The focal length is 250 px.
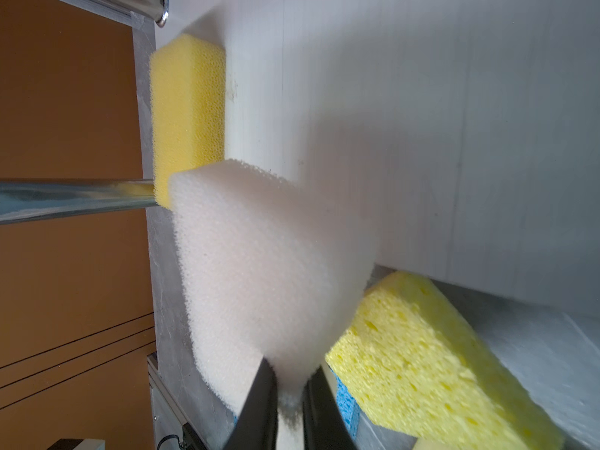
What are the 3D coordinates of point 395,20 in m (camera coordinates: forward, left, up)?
(0.097, -0.037, 0.074)

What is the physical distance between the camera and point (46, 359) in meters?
0.48

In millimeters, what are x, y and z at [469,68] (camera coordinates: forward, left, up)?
(85, -56, 49)

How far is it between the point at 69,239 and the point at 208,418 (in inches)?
15.88

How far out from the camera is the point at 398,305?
0.11m

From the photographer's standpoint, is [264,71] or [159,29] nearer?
[264,71]

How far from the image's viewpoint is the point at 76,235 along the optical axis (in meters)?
0.47

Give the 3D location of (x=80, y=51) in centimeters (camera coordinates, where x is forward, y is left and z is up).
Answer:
(43.0, 39.6, 29.3)

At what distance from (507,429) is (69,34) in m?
0.69

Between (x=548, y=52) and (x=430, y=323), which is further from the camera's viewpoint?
(x=430, y=323)

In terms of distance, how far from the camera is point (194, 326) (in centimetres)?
11.8

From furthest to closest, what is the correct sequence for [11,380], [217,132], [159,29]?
[11,380], [159,29], [217,132]

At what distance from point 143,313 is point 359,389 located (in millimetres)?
602

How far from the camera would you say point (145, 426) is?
0.66 metres

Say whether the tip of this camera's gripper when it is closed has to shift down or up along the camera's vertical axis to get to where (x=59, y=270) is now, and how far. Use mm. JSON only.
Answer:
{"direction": "down", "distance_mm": 34}

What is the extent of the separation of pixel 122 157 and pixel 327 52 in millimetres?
541

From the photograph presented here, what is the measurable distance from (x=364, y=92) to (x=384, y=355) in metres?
0.12

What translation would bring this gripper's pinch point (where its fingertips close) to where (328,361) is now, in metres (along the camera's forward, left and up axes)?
(0.102, -0.027, -0.050)

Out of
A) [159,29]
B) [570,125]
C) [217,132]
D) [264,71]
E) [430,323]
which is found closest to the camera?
[570,125]

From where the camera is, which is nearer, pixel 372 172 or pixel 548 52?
pixel 548 52

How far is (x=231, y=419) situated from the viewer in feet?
1.20

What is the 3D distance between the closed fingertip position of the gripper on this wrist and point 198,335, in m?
0.05

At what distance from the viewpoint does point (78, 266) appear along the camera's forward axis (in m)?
0.49

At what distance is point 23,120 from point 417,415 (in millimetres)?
631

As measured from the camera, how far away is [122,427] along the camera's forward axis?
619 millimetres

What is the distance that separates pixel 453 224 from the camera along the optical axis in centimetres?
9.4

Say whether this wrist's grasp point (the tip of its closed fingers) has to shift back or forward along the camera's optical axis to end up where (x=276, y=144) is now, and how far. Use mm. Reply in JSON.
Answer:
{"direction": "forward", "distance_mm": 53}
